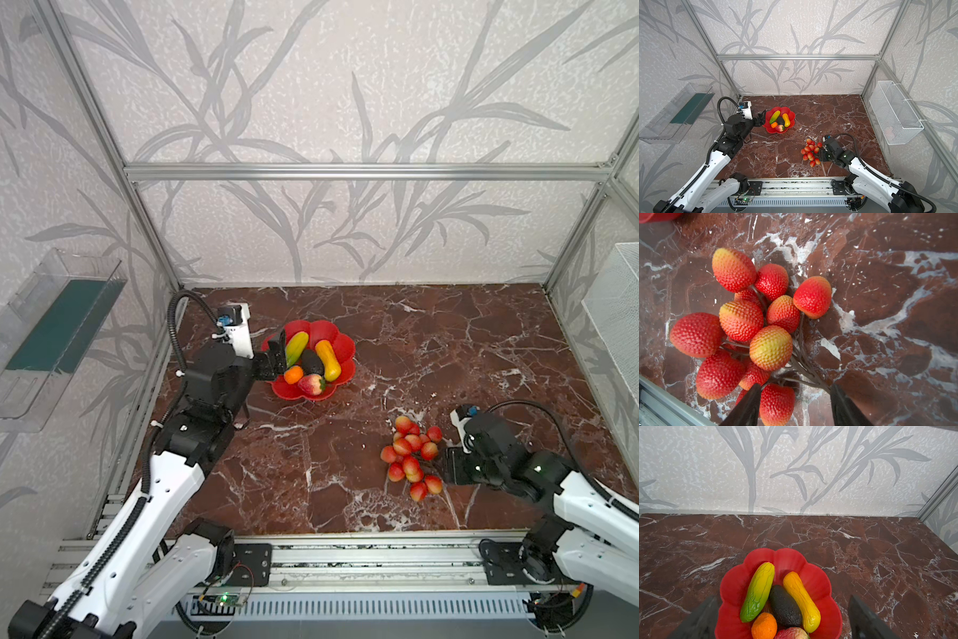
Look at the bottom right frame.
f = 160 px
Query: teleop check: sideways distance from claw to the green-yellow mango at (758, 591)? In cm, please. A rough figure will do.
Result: Left 5 centimetres
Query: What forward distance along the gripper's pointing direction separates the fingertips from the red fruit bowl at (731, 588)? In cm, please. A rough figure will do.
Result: 19 centimetres
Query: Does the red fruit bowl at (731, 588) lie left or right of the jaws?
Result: Left
